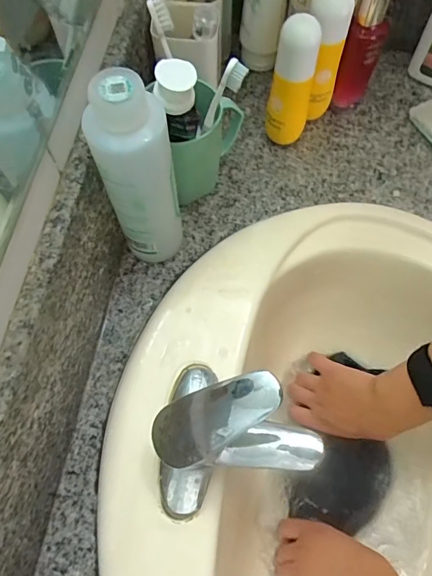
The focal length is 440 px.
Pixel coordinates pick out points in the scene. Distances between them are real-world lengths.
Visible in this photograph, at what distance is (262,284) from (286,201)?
115 mm

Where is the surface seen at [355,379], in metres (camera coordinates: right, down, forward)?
(0.142, 0.094, 0.443)

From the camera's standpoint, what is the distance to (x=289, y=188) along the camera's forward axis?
1.683 feet

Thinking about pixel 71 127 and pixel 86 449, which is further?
pixel 86 449

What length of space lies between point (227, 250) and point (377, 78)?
32.5 centimetres

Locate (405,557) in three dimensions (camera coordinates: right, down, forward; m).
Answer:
(0.206, 0.292, 0.472)

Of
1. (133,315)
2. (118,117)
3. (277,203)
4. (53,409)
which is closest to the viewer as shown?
(118,117)

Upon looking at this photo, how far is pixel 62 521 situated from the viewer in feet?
1.251

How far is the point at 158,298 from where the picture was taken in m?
0.460

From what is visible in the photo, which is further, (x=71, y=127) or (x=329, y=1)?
(x=329, y=1)

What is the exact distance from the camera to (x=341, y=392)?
0.452m

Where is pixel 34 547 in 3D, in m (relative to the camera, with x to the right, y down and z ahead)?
(-0.149, 0.212, 0.356)

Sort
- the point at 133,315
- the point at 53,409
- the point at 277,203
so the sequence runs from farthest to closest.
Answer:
the point at 277,203
the point at 133,315
the point at 53,409

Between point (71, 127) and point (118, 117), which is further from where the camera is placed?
point (71, 127)

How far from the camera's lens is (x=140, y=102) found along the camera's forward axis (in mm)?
303

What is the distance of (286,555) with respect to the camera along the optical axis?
45.1 centimetres

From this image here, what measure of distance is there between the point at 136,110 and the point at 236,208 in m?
0.219

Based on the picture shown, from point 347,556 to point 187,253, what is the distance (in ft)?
1.096

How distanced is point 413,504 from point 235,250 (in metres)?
0.351

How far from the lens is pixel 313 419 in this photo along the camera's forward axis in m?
0.495

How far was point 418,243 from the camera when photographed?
47.3 cm

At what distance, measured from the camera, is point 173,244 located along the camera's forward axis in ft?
1.498

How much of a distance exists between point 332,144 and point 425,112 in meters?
0.115
